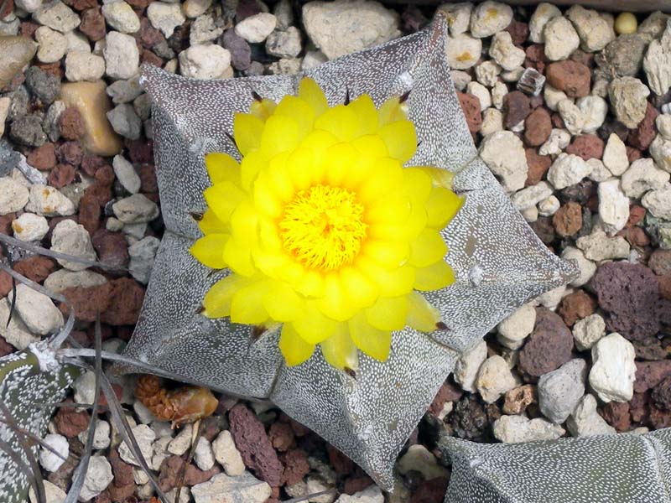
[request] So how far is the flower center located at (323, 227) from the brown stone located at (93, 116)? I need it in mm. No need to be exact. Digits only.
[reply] 98
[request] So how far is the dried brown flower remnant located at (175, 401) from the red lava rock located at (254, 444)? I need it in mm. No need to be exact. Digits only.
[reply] 21
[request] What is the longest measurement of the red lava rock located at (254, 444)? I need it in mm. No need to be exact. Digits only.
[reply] 20
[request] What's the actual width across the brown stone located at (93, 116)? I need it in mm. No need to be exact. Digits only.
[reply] 11
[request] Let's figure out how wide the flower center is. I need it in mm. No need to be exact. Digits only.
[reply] 15
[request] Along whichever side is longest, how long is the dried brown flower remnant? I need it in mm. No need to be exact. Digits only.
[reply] 18
